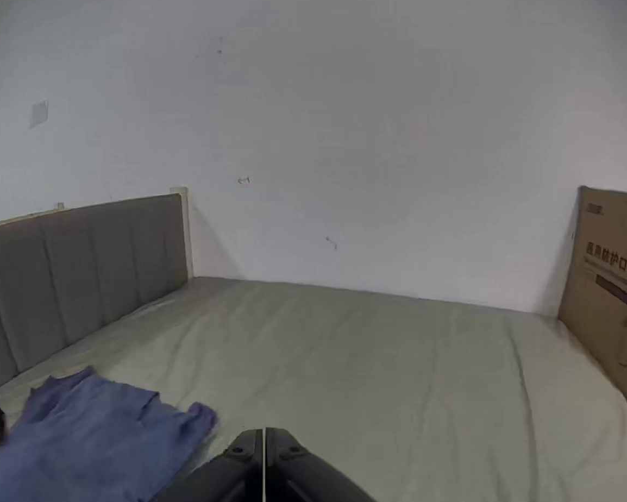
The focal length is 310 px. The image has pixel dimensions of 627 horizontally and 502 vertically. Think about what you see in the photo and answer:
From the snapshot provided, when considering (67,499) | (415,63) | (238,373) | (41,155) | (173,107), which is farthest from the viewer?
(41,155)

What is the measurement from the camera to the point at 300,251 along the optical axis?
1137 millimetres

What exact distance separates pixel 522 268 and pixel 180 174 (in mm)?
1351

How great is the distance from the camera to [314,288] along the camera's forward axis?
3.593 ft

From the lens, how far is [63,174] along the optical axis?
1308mm

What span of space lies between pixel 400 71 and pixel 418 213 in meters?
0.486

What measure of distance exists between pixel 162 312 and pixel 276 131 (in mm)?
729

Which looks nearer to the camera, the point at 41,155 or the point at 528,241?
the point at 528,241

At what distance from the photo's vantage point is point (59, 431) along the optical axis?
0.325 meters

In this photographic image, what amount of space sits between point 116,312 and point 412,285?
3.233ft

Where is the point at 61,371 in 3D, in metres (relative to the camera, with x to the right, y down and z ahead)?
(-0.557, 0.250, 0.488)

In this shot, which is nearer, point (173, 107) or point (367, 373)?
point (367, 373)

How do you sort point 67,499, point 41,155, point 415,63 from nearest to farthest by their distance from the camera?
point 67,499 < point 415,63 < point 41,155

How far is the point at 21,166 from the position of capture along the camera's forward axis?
4.530 feet

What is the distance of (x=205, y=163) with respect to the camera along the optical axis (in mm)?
1141

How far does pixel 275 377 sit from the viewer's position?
55.9 centimetres

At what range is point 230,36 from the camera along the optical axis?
1.006 metres

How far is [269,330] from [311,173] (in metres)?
0.577

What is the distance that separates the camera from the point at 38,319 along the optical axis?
1.693 feet

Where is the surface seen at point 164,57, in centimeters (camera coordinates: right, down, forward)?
(-57.8, -85.7, 106.7)

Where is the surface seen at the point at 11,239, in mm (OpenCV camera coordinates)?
(-639, -61, 450)

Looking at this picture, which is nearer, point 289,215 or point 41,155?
point 289,215

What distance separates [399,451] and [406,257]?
747 millimetres
